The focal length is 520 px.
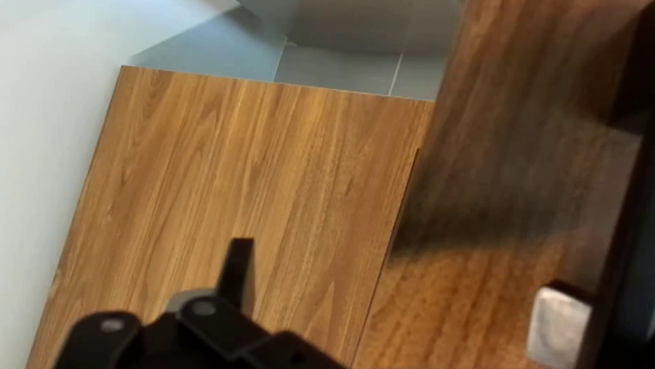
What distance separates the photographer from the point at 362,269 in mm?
472

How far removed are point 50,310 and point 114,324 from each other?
2.495 feet

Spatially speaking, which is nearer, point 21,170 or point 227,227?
point 227,227

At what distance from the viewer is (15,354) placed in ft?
2.43

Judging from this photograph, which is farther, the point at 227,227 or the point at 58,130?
the point at 58,130

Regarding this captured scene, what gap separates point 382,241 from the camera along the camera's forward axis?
468 millimetres

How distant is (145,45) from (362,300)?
58.3 cm

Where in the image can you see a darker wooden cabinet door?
(523, 119)

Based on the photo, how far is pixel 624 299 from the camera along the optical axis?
4.29 inches

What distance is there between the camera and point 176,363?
0.11 m

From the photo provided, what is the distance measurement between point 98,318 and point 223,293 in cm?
2.9

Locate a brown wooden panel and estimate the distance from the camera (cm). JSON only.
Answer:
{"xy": [262, 174], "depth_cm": 56.8}

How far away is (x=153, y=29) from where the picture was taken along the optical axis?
82.6 cm

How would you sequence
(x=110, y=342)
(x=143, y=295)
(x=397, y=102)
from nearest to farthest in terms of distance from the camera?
(x=110, y=342), (x=397, y=102), (x=143, y=295)

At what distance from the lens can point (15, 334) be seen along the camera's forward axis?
734 mm

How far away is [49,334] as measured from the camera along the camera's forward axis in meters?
0.73

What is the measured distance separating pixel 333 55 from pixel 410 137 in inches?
22.68

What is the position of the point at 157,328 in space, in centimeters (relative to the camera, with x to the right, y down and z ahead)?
(-3.8, 3.2, 11.3)

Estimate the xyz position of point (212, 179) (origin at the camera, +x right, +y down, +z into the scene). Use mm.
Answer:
(-139, -6, 613)
